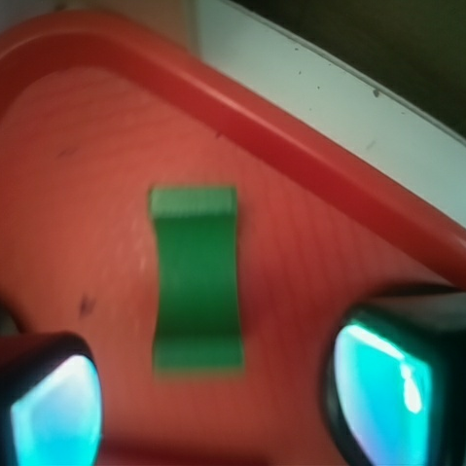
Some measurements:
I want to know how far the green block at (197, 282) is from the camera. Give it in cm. Estimated at 12.7 centimetres.
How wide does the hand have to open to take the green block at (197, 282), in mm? Best guess: 31 millimetres.
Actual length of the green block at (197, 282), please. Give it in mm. 73 millimetres.
